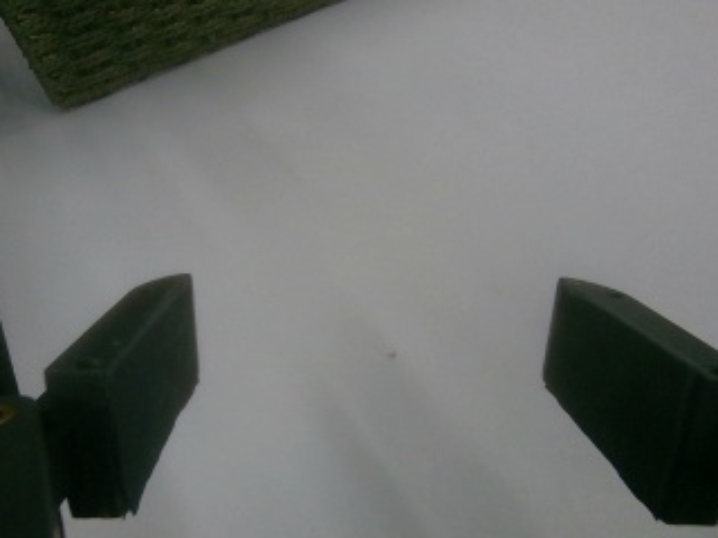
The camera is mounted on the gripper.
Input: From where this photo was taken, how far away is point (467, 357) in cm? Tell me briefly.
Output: Looks like 20.4cm.
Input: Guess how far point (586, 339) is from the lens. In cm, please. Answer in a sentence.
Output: It's about 9.0cm away.
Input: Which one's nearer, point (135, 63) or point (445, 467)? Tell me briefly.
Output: Point (445, 467), I think.
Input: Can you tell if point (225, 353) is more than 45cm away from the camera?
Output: No.
